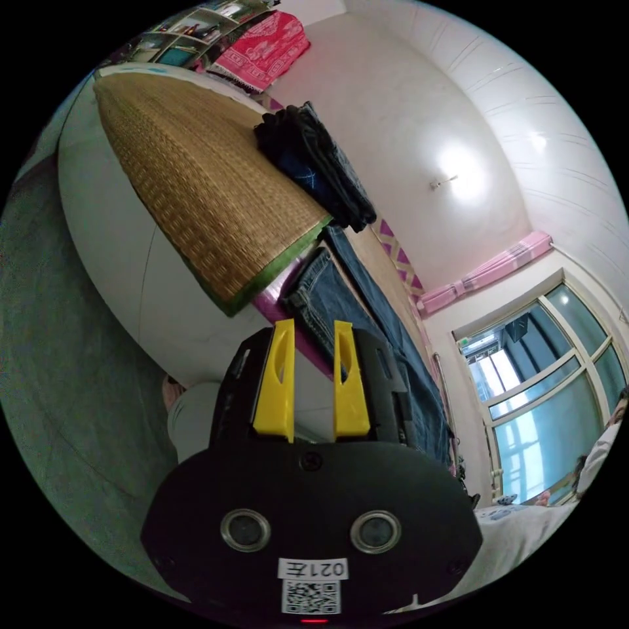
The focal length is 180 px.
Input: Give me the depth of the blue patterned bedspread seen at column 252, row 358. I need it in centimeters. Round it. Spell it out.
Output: No blue patterned bedspread in view
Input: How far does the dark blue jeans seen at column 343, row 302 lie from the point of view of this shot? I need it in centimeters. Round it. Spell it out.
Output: Thirty-five centimetres
